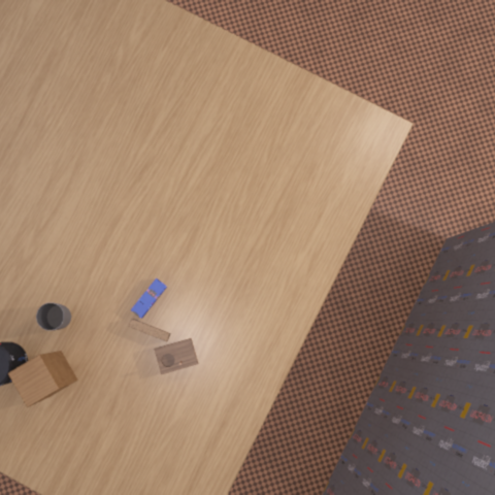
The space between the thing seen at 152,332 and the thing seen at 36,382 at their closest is 13.0 centimeters.
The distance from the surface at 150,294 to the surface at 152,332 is 6.9 centimeters.
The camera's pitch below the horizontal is 83°.
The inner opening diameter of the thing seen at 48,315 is 4.6 centimeters.
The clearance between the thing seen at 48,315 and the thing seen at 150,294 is 11.0 centimeters.
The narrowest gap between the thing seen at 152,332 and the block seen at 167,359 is 0.6 centimeters.
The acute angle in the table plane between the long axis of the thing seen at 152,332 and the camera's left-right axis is 21°.
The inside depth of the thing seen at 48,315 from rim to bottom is 7.0 centimeters.
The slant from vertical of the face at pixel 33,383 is 90°.
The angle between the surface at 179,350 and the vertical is 90°.
